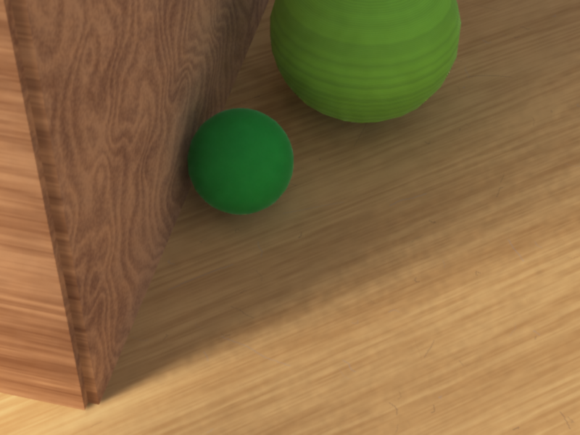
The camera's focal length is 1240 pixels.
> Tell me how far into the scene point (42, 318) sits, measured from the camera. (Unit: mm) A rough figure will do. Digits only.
406
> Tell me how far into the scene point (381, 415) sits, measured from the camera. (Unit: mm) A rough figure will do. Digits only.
440
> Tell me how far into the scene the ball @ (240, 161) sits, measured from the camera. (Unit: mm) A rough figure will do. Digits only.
476
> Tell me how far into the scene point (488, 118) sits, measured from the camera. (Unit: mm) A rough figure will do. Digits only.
548
